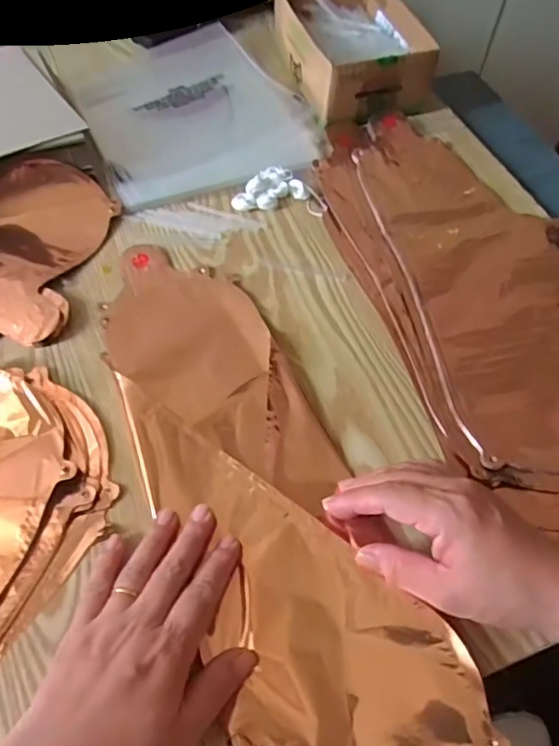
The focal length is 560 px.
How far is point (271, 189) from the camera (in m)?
0.537
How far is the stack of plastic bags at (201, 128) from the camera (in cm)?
61.5
